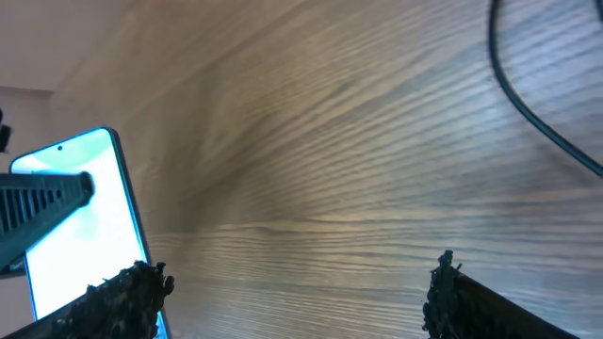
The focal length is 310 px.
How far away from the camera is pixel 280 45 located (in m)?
0.323

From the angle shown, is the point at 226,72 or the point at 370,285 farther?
the point at 226,72

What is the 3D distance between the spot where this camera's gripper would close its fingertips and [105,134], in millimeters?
184

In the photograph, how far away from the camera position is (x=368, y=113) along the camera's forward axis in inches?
10.69

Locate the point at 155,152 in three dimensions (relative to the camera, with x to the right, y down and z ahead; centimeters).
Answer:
(-23.1, -2.6, 49.3)

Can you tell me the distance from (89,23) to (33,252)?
48.8 centimetres

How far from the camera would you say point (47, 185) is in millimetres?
196

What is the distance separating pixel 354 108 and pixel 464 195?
117 millimetres

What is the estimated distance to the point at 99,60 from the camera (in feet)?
1.938

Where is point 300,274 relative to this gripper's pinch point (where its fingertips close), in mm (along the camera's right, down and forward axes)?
(2, 82, 241)

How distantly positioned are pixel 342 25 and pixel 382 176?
0.142 meters

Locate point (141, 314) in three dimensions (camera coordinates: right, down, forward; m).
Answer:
(-0.043, 0.040, 0.083)

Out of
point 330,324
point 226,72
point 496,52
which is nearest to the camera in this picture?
point 496,52

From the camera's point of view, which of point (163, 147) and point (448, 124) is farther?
point (163, 147)

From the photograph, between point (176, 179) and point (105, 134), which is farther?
point (176, 179)

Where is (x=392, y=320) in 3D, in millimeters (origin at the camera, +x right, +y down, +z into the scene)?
(85, 138, 276)

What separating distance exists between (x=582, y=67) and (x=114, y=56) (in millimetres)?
643

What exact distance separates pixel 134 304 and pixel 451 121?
0.233 meters

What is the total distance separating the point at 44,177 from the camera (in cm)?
19.8

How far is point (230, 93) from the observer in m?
0.376

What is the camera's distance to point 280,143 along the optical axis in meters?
0.335

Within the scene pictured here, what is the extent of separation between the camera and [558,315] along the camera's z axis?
8.06 inches

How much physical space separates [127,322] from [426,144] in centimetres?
23.0

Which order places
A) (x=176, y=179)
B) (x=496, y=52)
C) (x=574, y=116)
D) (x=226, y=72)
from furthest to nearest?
(x=176, y=179) → (x=226, y=72) → (x=496, y=52) → (x=574, y=116)

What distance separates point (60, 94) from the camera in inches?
28.87

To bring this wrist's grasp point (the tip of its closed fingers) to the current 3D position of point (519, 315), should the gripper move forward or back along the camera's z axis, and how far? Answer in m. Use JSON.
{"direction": "back", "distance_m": 0.032}

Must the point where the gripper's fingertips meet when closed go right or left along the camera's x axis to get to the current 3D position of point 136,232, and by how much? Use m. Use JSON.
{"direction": "left", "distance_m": 0.104}
